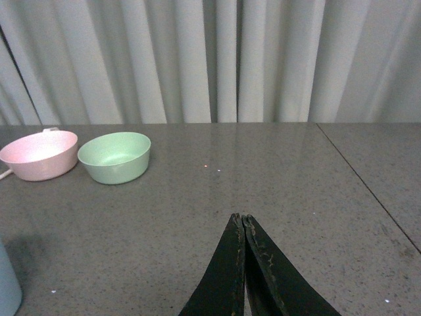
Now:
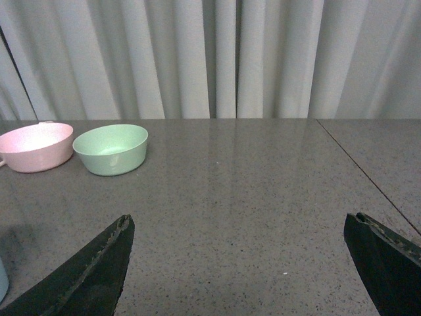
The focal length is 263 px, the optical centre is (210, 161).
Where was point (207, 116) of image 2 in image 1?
[208, 120]
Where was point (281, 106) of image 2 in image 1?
[281, 110]
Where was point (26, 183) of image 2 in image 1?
[33, 192]
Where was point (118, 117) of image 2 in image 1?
[121, 121]
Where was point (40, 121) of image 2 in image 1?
[44, 127]
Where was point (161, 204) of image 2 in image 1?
[164, 214]
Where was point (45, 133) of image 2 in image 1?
[50, 142]
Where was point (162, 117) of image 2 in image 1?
[164, 121]
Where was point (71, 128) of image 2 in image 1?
[75, 136]
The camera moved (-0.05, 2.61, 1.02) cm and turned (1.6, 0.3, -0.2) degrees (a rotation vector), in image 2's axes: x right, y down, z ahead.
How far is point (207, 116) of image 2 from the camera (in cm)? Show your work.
Same point in image 1: (208, 120)
Lens distortion: small
Without the rotation = (208, 120) rotated by (-1.6, -0.3, 0.2) degrees = (207, 127)
Shift in y = 127 - 116 = 11 px
Pixels from centre = 127 - 161 = -34 px
Depth = (focal length * move down - pixels from centre * move ahead) / shift = (263 * 2.61 - (-34) * 1.02) / 11 = (686.43 - (-34.68)) / 11 = 721.11 / 11 = 65.6 cm
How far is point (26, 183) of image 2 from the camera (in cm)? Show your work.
Same point in image 1: (33, 192)
Lens distortion: small
Without the rotation = (33, 192) rotated by (-1.6, -0.3, 0.2) degrees = (30, 199)
Shift in y = 199 - 183 = 16 px
Pixels from centre = 199 - 161 = 38 px
Depth = (focal length * move down - pixels from centre * move ahead) / shift = (263 * 2.61 - 38 * 1.02) / 16 = (686.43 - 38.76) / 16 = 647.67 / 16 = 40.5 cm
